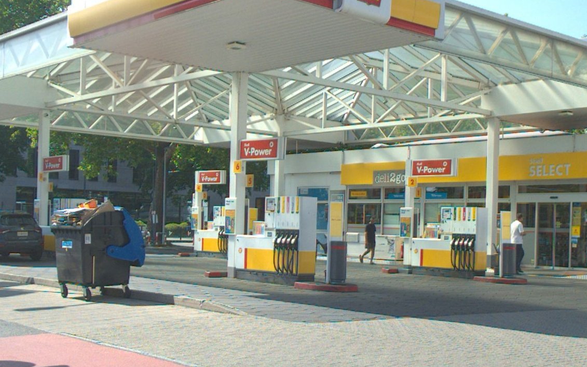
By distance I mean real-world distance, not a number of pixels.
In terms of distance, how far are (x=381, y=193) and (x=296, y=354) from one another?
24744 mm

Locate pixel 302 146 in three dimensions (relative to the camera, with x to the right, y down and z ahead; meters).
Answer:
(0.41, -1.69, 40.81)

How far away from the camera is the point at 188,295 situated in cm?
1545

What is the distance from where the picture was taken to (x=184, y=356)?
8687 mm

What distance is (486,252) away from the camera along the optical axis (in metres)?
28.5

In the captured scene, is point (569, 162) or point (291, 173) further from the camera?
point (291, 173)

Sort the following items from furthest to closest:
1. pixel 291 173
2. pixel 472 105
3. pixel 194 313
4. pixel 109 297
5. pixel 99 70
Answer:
pixel 291 173 → pixel 472 105 → pixel 99 70 → pixel 109 297 → pixel 194 313

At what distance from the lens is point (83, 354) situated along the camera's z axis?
8894 millimetres

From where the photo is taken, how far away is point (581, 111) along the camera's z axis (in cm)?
2707

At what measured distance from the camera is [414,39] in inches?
674

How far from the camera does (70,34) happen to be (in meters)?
18.3

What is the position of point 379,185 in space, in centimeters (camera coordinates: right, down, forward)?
(338, 6, 3308)

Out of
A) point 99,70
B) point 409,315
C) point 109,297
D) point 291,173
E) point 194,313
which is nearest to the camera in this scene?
point 194,313

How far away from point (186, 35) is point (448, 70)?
13.5 meters

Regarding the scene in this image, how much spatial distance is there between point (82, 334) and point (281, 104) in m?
25.8

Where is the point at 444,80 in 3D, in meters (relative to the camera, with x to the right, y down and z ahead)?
(4.79, -3.10, 26.84)

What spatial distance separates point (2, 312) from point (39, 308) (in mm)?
673

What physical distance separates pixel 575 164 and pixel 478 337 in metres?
18.2

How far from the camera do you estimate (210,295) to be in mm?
15624

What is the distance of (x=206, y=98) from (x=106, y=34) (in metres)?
19.4

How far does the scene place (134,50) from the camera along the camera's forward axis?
18740 mm

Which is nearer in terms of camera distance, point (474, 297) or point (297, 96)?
point (474, 297)

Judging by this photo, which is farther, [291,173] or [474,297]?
[291,173]
